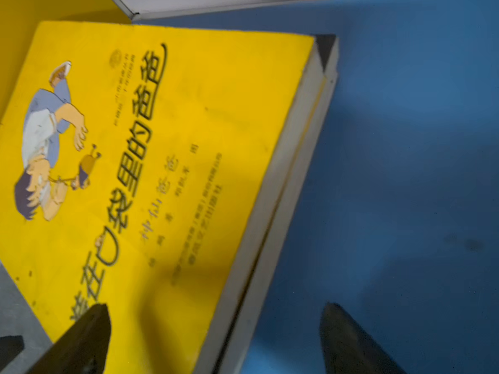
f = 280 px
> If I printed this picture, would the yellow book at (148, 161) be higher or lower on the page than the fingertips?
higher
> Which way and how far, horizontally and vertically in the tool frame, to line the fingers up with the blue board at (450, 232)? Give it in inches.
3.4 inches to the right, 0.8 inches up
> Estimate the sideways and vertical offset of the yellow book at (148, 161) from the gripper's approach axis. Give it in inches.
1.0 inches to the left, 1.3 inches up
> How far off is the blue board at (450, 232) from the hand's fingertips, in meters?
0.089 meters
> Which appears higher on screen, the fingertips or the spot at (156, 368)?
the fingertips
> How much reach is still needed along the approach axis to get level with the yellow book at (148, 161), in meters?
0.044 meters
